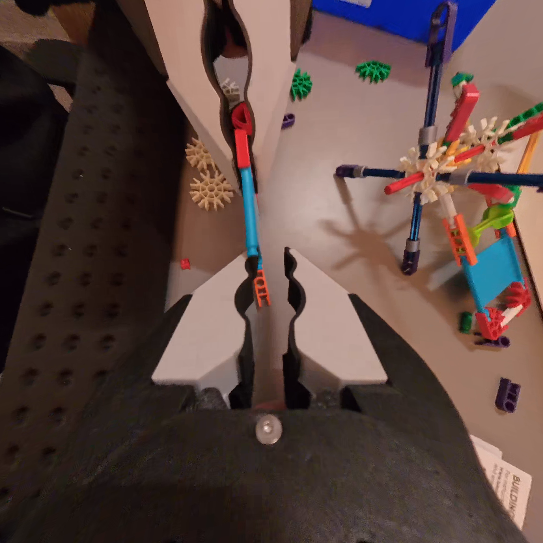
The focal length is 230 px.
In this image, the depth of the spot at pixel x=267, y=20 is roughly 10 centimeters.
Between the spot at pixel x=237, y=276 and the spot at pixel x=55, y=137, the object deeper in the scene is the spot at pixel x=55, y=137.
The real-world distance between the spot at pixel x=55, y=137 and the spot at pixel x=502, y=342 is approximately 46 centimeters.
